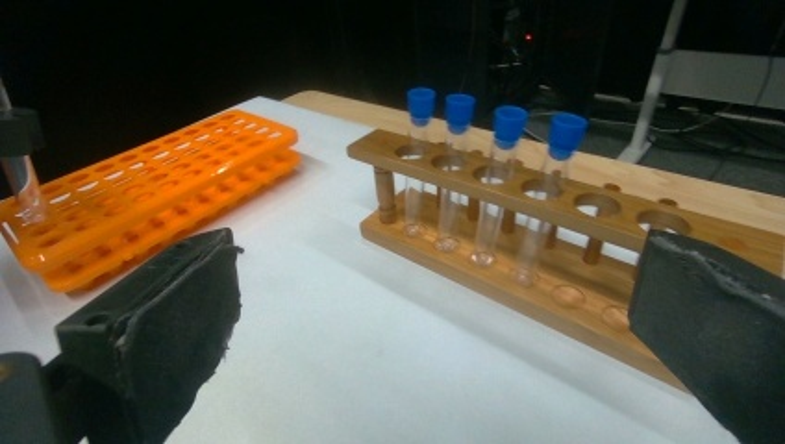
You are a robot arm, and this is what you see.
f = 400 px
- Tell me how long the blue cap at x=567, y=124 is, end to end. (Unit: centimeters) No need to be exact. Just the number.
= 2
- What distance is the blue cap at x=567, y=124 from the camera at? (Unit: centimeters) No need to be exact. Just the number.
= 19
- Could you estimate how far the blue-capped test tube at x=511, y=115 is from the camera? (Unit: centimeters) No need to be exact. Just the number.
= 22
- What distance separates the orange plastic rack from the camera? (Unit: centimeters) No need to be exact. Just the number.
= 33
